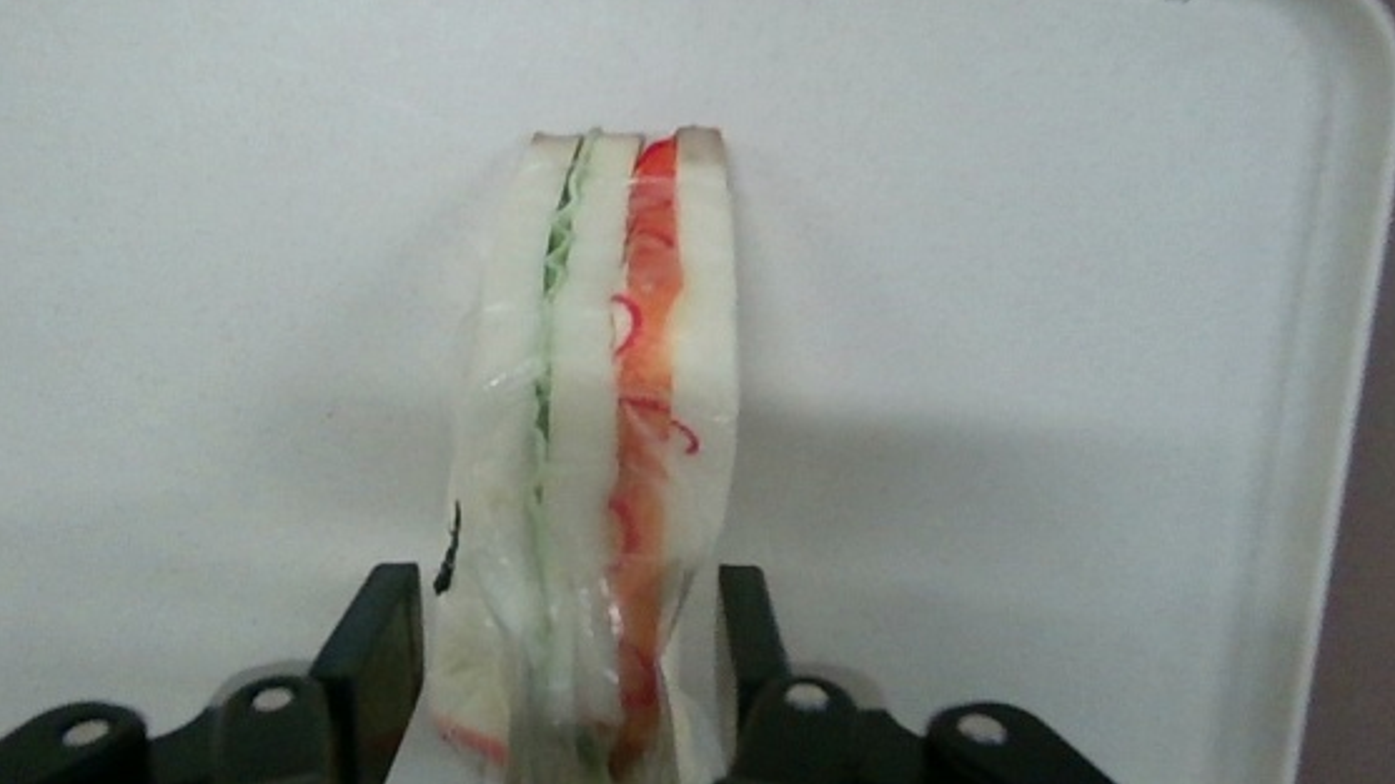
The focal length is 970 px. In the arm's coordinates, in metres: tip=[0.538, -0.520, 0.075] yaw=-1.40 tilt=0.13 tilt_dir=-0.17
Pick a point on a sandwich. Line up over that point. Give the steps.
Sandwich: at (602, 437)
Going straight down, the gripper lands at: (573, 609)
Error right in the picture ≈ 0.005 m
Error up in the picture ≈ 0.030 m
Picture right, in the arm's axes = (cos(yaw), sin(yaw)) = (cos(-1.40), sin(-1.40)) = (0.170, -0.985)
Picture up, in the arm's axes = (-sin(yaw), cos(yaw)) = (0.985, 0.170)
Move = error right * picture right + error up * picture up = 0.005 * (0.170, -0.985) + 0.030 * (0.985, 0.170) = (0.030, 0.000) m
New position = tip + move = (0.538, -0.520) + (0.030, 0.000) = (0.568, -0.520) m
Distance to move = sqrt(0.030^2 + 0.000^2) = 0.030 m
Lined up before the move (within 0.02 m)? 0.030 >= 0.02, so no
